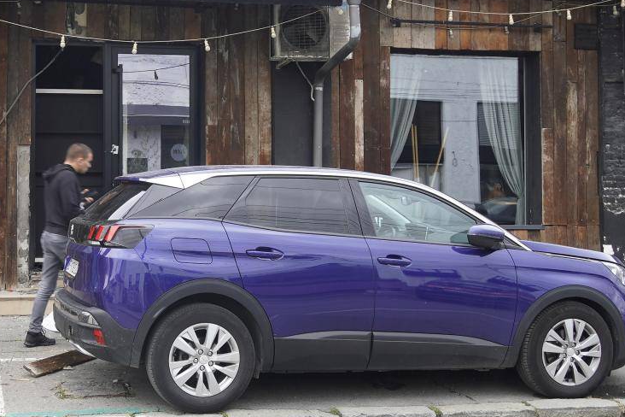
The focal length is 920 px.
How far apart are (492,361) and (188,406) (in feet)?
7.34

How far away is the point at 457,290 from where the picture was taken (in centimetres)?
672

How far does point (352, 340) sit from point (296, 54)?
14.2ft

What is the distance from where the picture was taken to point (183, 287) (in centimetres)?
602

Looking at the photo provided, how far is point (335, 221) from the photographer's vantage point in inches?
261

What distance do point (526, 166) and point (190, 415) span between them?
6.74 meters

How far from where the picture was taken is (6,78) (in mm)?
9486

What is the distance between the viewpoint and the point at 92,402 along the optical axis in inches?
251

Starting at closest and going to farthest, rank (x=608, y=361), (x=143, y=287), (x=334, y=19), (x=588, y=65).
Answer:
(x=143, y=287) < (x=608, y=361) < (x=334, y=19) < (x=588, y=65)

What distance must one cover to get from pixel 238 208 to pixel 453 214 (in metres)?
1.63

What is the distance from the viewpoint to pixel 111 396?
258 inches

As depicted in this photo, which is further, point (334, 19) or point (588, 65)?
point (588, 65)

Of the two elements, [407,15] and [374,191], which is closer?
[374,191]

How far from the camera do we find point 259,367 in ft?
20.7

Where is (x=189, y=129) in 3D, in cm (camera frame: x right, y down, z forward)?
(-137, -89, 1023)

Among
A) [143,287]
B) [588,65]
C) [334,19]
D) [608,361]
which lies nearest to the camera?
[143,287]

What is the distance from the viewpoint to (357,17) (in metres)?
9.24

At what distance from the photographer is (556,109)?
11473mm

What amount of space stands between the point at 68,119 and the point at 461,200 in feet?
16.0

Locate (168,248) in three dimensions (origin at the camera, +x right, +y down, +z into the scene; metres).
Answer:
(-0.95, 0.27, 6.04)

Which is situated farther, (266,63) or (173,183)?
(266,63)

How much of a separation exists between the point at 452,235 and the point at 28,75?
5118mm

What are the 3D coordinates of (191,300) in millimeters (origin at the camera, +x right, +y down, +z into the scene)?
(-808, 615, 6128)
